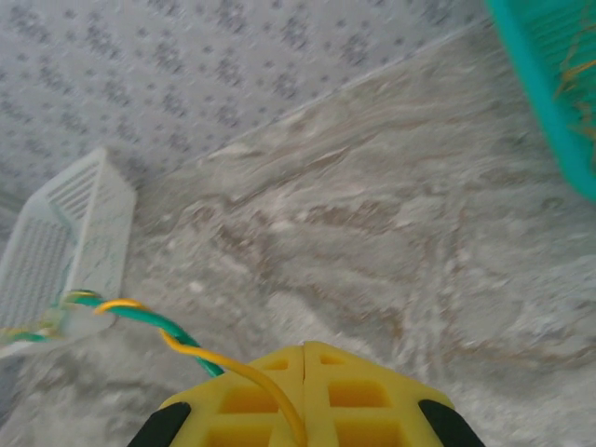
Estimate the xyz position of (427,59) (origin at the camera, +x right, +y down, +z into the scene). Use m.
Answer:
(0.169, -0.216, 0.474)

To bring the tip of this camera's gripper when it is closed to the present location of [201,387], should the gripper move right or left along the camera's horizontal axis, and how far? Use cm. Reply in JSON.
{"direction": "left", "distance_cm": 2.0}

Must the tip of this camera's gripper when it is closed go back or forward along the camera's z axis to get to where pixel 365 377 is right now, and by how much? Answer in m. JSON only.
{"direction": "back", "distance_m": 0.022}

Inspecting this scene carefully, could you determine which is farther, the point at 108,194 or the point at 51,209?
the point at 51,209

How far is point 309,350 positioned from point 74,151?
0.745m

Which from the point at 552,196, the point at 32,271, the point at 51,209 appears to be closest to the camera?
the point at 552,196

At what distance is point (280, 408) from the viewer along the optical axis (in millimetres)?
62

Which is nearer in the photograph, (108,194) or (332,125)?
(332,125)

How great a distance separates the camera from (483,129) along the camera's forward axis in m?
0.386

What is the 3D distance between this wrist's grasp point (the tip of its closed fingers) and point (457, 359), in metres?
0.262

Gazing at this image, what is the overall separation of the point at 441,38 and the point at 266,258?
1.237 ft

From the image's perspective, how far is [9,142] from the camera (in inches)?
25.75

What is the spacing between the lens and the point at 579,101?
34.1cm

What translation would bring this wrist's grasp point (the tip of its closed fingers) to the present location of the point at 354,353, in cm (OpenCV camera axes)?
(5.3, 9.1, 26.1)

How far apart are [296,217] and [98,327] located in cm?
35.9

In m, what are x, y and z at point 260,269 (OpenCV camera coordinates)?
(-0.050, 0.059, 0.467)

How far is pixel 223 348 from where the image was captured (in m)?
0.441

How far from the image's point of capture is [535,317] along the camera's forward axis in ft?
0.947

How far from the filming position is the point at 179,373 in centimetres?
46.1

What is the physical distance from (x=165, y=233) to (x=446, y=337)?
1.553ft

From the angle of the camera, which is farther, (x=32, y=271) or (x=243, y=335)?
(x=32, y=271)

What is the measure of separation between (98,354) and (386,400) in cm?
62.7

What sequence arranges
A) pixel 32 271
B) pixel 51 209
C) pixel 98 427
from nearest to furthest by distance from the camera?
pixel 98 427, pixel 32 271, pixel 51 209

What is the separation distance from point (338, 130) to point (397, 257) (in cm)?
21.4

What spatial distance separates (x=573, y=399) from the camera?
0.256 m

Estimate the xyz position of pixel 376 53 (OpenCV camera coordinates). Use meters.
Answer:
(0.110, -0.242, 0.513)

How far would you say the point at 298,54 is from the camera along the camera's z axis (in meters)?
0.513
